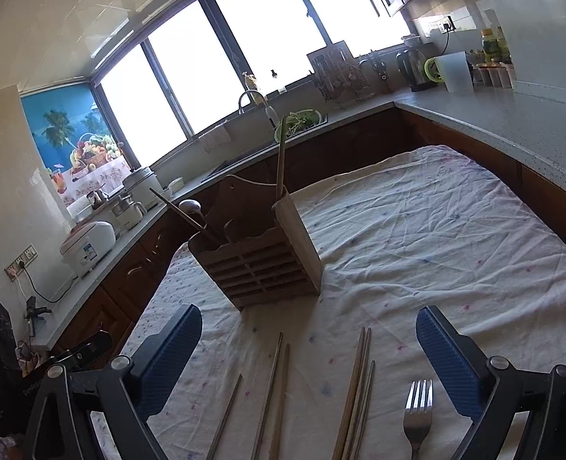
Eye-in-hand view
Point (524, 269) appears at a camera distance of 20.1cm.
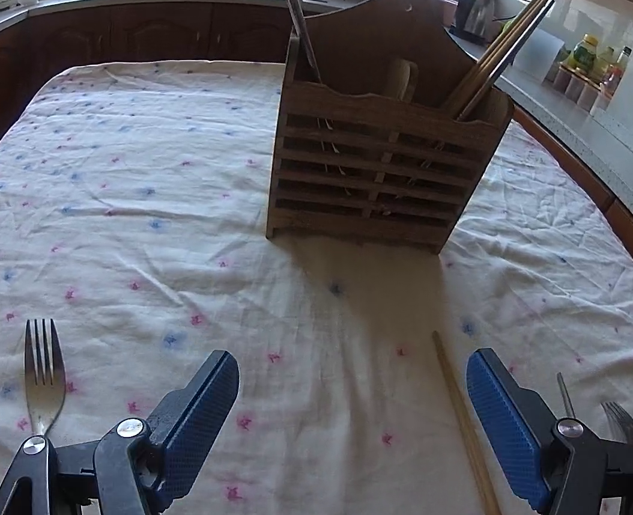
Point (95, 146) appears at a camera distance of 31.0cm.
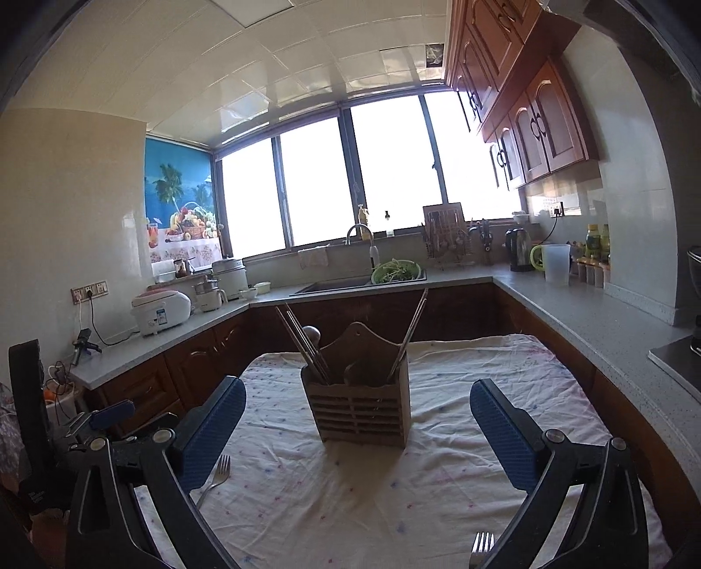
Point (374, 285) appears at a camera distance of 150.5cm.
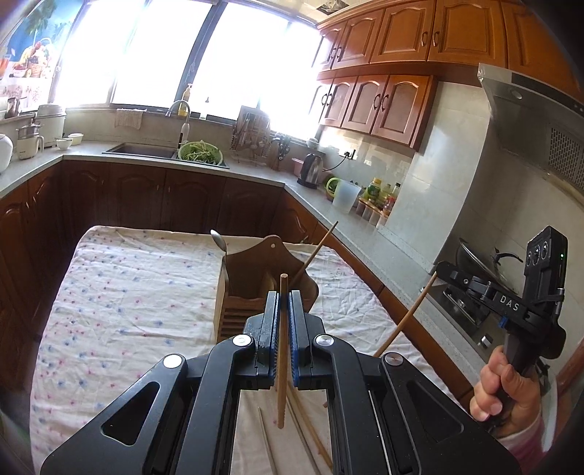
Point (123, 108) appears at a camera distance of 126.9cm.
